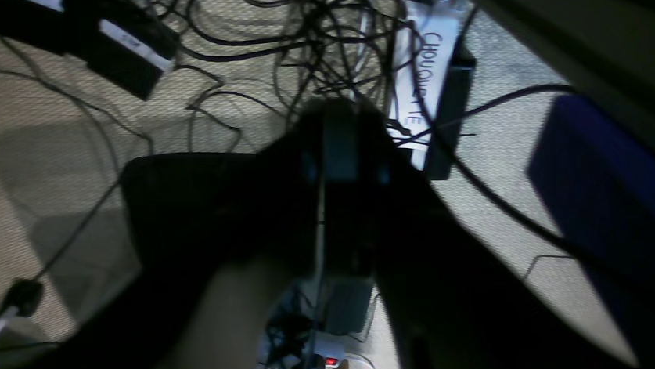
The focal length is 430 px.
> I'd like the distance from the camera to pixel (236, 127). In centimetres, please.
72.7
> How far away does the beige carpeted floor seen at (66, 150) sit from the point where this was shot in centimetres?
76.4
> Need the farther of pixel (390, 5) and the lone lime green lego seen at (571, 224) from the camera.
Not visible
